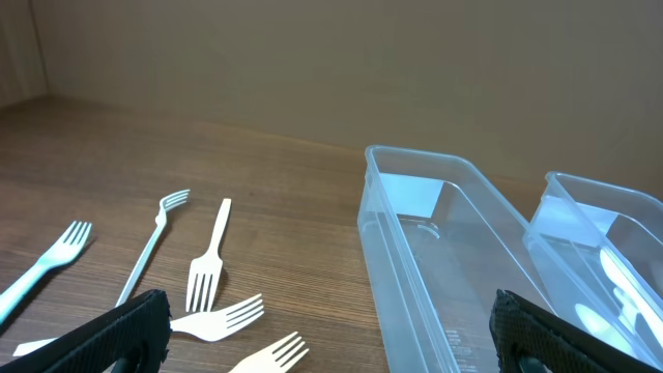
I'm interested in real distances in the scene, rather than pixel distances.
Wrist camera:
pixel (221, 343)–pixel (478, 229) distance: 284 millimetres
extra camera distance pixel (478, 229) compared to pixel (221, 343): 115 millimetres
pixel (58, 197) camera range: 371 millimetres
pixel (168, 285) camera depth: 295 millimetres
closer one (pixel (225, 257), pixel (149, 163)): pixel (225, 257)
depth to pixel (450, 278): 367 millimetres
